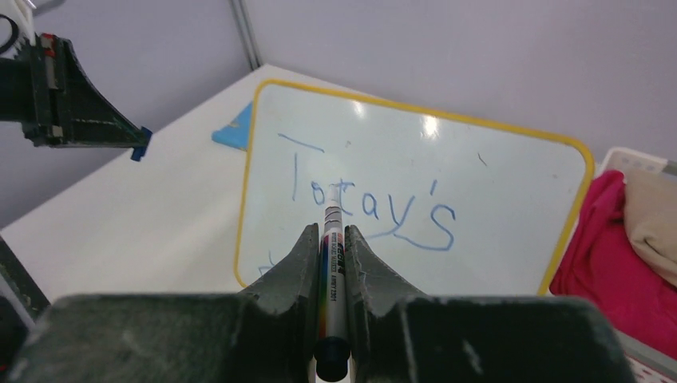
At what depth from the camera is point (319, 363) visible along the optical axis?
0.083 metres

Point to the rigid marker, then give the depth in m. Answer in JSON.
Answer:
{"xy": [331, 272], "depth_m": 0.110}

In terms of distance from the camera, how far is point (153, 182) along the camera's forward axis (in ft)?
2.204

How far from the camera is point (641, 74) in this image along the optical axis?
1.591ft

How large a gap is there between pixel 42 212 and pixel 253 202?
505mm

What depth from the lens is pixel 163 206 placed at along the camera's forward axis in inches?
24.51

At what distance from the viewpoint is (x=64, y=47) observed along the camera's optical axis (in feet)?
1.040

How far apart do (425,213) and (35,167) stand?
77.0cm

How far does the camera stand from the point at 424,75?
0.695 metres

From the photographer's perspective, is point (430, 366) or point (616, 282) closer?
point (430, 366)

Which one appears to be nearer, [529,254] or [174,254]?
[529,254]

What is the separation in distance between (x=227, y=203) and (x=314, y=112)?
308mm

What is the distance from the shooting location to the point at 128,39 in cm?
72.1

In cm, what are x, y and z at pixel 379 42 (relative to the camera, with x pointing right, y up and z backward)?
(8.7, 30.9, -70.9)

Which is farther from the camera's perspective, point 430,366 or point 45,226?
point 45,226

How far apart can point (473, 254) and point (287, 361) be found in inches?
11.32

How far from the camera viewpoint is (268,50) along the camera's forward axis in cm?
93.5

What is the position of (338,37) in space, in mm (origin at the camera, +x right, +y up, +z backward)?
(2, 346, -765)
